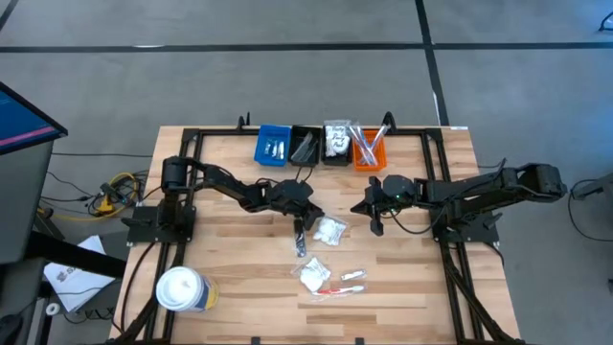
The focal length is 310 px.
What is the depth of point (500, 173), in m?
0.710
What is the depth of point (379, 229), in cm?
86.4
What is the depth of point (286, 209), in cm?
94.3
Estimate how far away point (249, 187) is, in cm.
86.6
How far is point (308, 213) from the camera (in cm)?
91.9
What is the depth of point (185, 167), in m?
0.721
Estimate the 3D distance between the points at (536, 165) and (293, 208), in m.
0.638
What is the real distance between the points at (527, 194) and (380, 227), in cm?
35.9
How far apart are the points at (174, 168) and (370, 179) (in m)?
0.558
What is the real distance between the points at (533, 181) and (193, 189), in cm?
79.1
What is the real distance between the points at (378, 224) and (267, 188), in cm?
33.7
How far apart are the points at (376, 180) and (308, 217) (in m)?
0.239
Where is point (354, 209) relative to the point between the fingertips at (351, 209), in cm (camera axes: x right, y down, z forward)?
0.9, -0.2, -1.9
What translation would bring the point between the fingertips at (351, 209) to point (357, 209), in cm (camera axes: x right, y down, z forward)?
1.7, -0.3, -2.7
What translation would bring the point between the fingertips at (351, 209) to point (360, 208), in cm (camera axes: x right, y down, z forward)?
2.5, -0.7, -3.4
